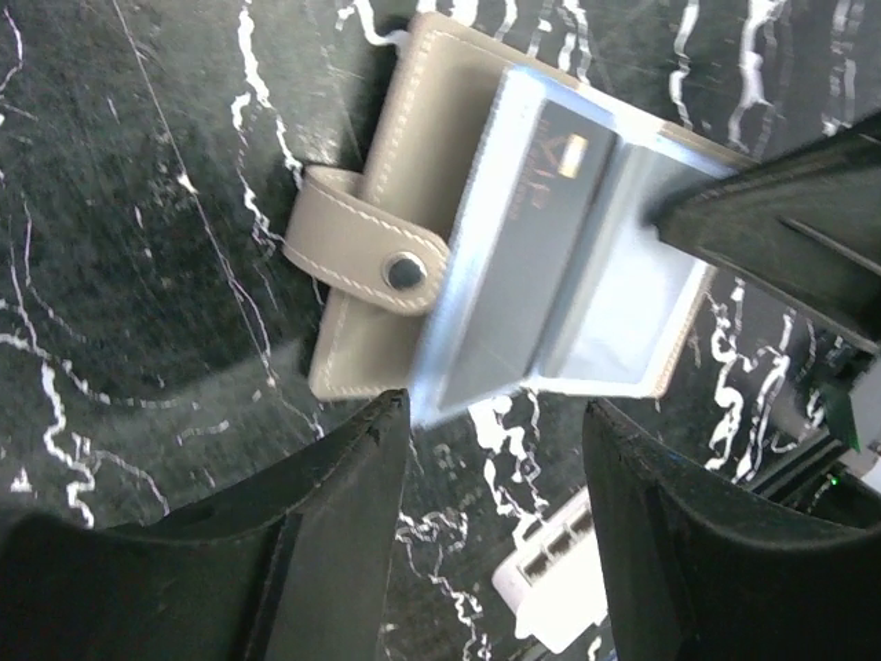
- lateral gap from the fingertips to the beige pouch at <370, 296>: left by 29 mm
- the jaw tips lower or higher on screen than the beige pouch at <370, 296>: lower
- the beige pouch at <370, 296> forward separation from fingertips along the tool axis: 17 mm
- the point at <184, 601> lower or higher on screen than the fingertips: lower
